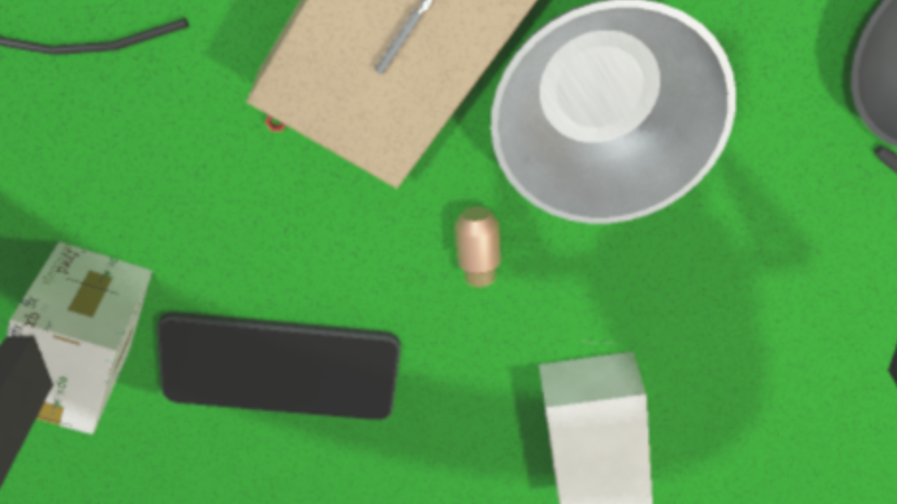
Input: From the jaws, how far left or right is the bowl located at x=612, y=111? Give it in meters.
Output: 0.083 m right
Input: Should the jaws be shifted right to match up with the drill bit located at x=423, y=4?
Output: No
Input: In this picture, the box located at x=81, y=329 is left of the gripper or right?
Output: Left
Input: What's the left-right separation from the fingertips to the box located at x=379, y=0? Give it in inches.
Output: 1.2 in left
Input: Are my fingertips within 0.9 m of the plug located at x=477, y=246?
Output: Yes
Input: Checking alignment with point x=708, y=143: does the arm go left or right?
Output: Right
